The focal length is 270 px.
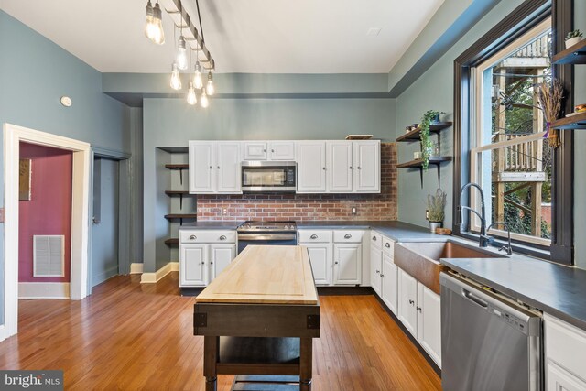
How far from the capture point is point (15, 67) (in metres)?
2.62

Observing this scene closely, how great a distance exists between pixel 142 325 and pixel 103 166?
2.62 m

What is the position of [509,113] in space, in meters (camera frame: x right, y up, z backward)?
(1.75, 0.67, -2.15)

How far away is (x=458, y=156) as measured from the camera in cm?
257

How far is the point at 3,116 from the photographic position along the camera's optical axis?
8.21ft

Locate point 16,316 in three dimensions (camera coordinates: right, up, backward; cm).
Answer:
(-268, -118, -259)

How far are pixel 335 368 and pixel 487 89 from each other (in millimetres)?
2736

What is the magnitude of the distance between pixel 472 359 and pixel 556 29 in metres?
1.95

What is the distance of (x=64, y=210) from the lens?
349 centimetres

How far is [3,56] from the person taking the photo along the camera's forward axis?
2521 millimetres

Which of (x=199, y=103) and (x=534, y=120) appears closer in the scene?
(x=534, y=120)

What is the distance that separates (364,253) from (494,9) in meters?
2.69

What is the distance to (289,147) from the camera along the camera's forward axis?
3.76m

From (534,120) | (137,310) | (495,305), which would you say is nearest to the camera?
(495,305)

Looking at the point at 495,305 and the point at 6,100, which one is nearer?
the point at 495,305

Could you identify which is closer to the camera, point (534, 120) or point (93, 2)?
point (534, 120)

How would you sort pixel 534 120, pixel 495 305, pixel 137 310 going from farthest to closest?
1. pixel 137 310
2. pixel 534 120
3. pixel 495 305

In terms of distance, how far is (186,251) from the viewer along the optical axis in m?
3.48

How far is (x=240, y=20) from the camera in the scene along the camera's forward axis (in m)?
2.59

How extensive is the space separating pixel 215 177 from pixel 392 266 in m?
2.55

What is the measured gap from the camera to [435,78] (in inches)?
118

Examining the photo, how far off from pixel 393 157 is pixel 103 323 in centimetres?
422

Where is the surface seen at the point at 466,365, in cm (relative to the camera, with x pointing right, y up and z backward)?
(93, -91, -143)
